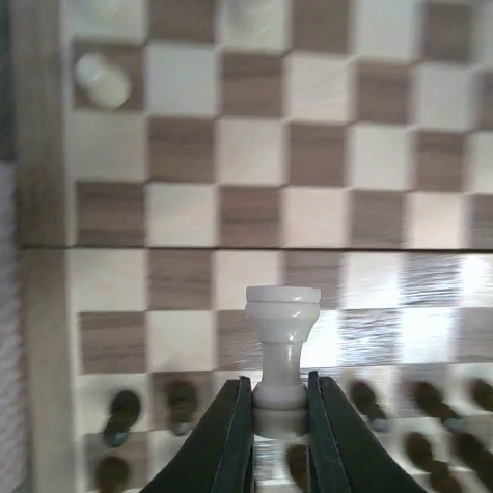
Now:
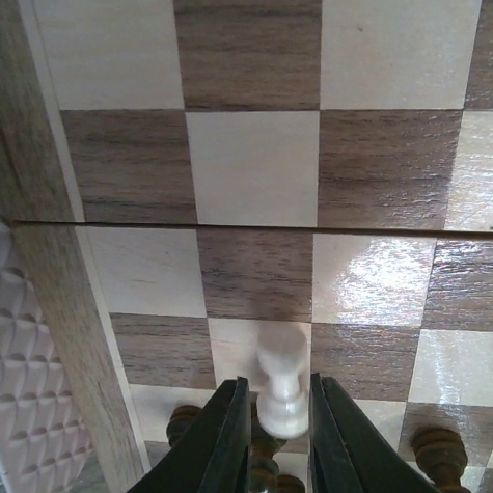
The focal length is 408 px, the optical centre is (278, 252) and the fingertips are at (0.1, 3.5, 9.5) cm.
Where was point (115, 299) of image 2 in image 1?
[83, 301]
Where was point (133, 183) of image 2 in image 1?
[110, 220]
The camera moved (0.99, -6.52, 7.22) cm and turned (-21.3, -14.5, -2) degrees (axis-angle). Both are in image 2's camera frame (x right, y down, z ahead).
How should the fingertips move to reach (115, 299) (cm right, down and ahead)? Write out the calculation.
In image 1: (83, 301)
Lens distortion: small
Corrected for the turn = (83, 301) rotated by (21.3, 14.5, 2) degrees = (197, 144)
Disparity in y = 144 − 299 = -155 px
Pixels from centre = 144 − 252 = -108 px
Depth = (focal length × move down − pixels from centre × move ahead) / disparity = (408 × (-6.52) − (-108) × 7.22) / (-155) = (-2660.16 − (-779.76)) / (-155) = -1880.4 / (-155) = 12.1 cm
Right of the camera = (x − centre x) × depth / focal length = (115 − 278) × 12.1 / 408 = -4.8 cm
Down from the camera = (y − centre y) × depth / focal length = (299 − 252) × 12.1 / 408 = 1.4 cm
From the fingertips = (right, down, depth) − fingertips = (-4.8, 1.4, 12.1) − (0.1, 3.5, 9.5) = (-4.9, -2.1, 2.6) cm
Between the fingers? no
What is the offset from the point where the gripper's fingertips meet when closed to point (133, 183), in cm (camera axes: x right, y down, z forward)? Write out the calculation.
In image 1: (110, 220)
Lens distortion: small
Corrected for the turn = (110, 220) rotated by (21.3, 14.5, 2) degrees = (216, 58)
Disparity in y = 58 − 183 = -125 px
Pixels from centre = 58 − 252 = -194 px
Depth = (focal length × move down − pixels from centre × move ahead) / disparity = (408 × (-6.52) − (-194) × 7.22) / (-125) = (-2660.16 − (-1400.68)) / (-125) = -1259.48 / (-125) = 10.1 cm
Right of the camera = (x − centre x) × depth / focal length = (133 − 278) × 10.1 / 408 = -3.6 cm
Down from the camera = (y − centre y) × depth / focal length = (183 − 252) × 10.1 / 408 = -1.7 cm
From the fingertips = (right, down, depth) − fingertips = (-3.6, -1.7, 10.1) − (0.1, 3.5, 9.5) = (-3.7, -5.2, 0.6) cm
Between the fingers? no
